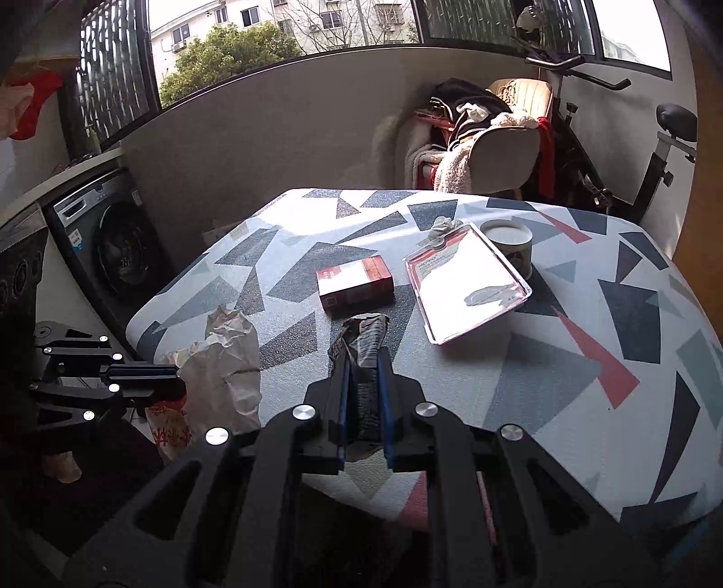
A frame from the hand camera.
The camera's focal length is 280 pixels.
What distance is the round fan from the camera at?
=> round fan not visible
At which pixel can you see a red box, and how far away, in centimeters?
=> (355, 281), 32.9 centimeters
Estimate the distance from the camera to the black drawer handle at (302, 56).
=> no black drawer handle visible
What's the depth of the point at (295, 155) in this frame?
=> 116.6 centimeters
between the point at (187, 228) and the point at (178, 407) which is further from camera
=> the point at (187, 228)
quick check: the point at (533, 138) or the patterned table at (564, 362) closer to cam?
=> the patterned table at (564, 362)
Where in the image can you see the black foil snack wrapper?
=> (363, 343)
